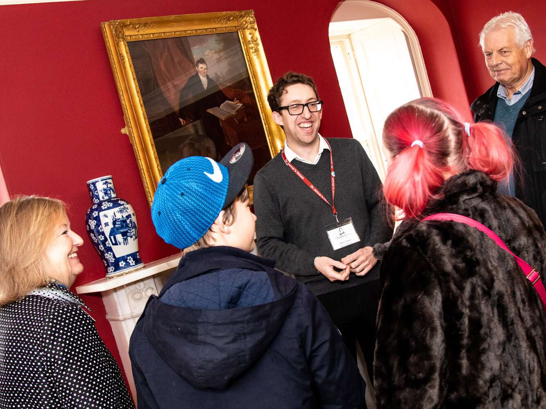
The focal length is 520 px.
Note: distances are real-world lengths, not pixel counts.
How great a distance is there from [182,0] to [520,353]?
324cm

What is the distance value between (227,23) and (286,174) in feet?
5.19

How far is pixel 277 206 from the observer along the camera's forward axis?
2727 millimetres

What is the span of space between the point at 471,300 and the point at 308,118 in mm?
1606

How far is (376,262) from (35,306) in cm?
162

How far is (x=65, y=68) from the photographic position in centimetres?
315

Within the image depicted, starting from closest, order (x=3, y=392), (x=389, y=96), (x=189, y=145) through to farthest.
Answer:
(x=3, y=392)
(x=189, y=145)
(x=389, y=96)

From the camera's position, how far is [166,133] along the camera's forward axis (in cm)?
338

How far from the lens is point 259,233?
2691 millimetres

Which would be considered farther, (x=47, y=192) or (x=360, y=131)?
(x=360, y=131)

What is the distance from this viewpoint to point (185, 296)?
4.20ft

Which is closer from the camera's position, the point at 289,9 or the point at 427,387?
the point at 427,387

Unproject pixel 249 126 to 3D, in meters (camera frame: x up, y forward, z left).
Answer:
(0.56, 3.77, 0.17)

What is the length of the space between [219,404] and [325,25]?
3.76m

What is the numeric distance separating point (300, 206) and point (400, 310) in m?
1.33

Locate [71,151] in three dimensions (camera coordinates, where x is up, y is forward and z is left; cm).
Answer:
(32, 311, 121)

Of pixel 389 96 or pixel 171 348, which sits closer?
pixel 171 348

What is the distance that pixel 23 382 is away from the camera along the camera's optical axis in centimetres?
153

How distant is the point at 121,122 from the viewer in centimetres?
334

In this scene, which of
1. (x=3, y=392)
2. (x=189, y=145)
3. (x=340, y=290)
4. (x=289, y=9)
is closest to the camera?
(x=3, y=392)

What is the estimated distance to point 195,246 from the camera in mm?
1447

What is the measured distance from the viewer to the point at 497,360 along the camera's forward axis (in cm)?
136

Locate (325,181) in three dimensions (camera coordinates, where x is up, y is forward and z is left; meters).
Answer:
(0.12, 2.75, -0.28)
